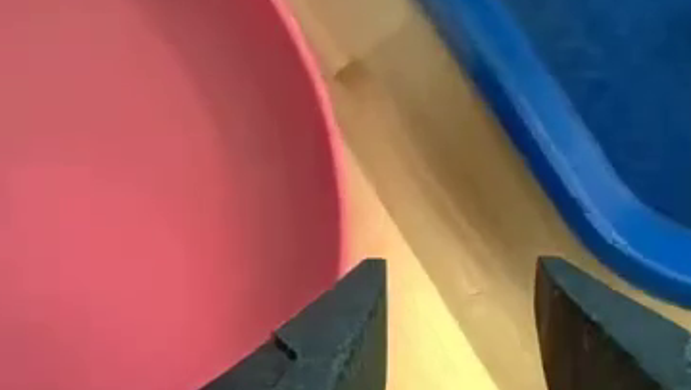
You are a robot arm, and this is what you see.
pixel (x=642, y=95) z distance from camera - 19.7cm
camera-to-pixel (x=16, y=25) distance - 24.2cm
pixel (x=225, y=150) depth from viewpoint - 22.9cm
